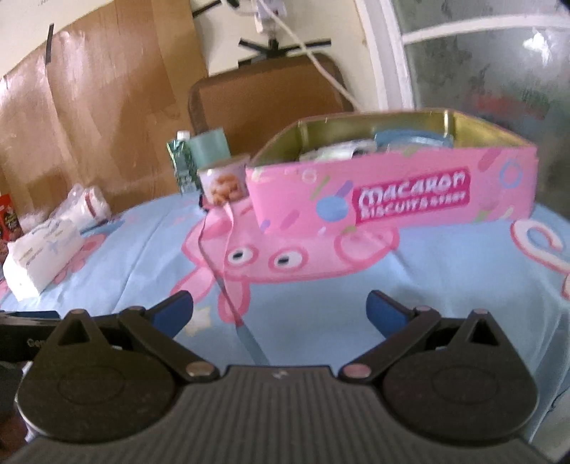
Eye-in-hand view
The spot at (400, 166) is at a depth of twenty centimetres.
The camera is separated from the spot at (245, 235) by twenty-seven centimetres.
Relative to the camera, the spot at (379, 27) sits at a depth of fifty centimetres.
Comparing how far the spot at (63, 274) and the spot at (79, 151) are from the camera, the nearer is the spot at (63, 274).
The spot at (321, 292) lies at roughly eighteen centimetres from the camera.
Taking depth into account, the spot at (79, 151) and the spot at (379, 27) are eighty-four centimetres apart.
